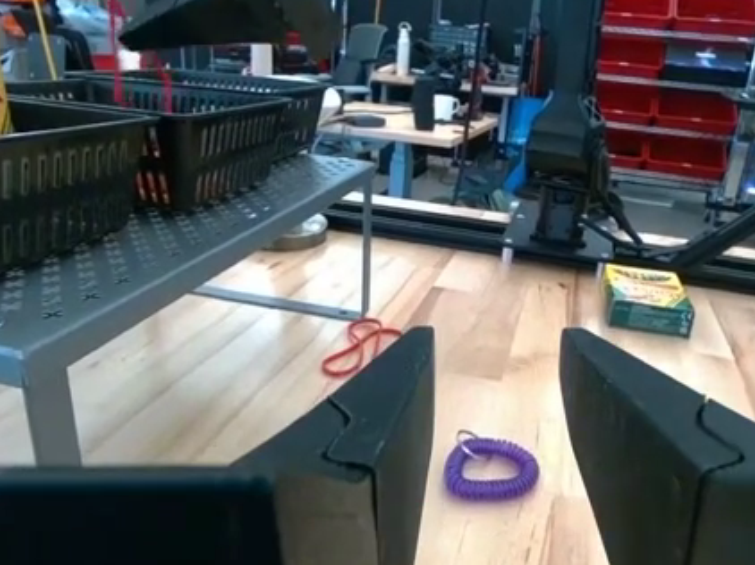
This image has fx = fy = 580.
[request] Imagine the robot picked up the purple coil and placed it at the grey stand at <4, 333>. Would it have moved the object closer to the camera or farther from the camera?
[reply] closer
[request] Going by the photo, to move the purple coil to where the grey stand at <4, 333> is, would you go right or left?
[reply] left
[request] If the grey stand at <4, 333> were slid to the purple coil, which way would it move in the image, down or up?
[reply] down
[request] Is the purple coil less than 4 inches wide from edge to edge? Reply YES or NO.
[reply] YES
